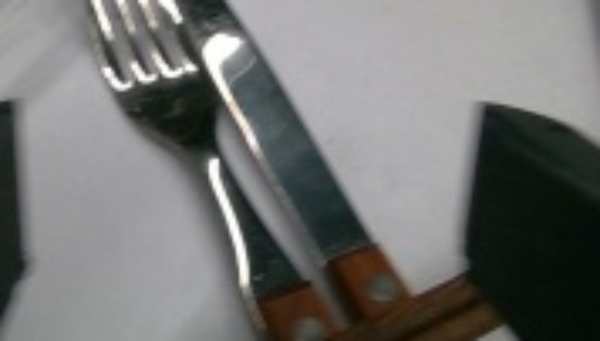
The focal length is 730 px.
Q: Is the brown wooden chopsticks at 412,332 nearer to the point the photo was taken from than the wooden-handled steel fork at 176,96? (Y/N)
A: Y
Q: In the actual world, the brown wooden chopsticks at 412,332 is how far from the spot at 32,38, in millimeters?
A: approx. 118 millimeters
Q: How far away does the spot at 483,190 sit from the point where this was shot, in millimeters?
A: approx. 97 millimeters
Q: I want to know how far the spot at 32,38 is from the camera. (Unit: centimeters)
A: approx. 18.3 centimeters
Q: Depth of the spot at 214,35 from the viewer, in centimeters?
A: approx. 18.8 centimeters
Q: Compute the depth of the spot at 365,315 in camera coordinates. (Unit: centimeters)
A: approx. 15.0 centimeters
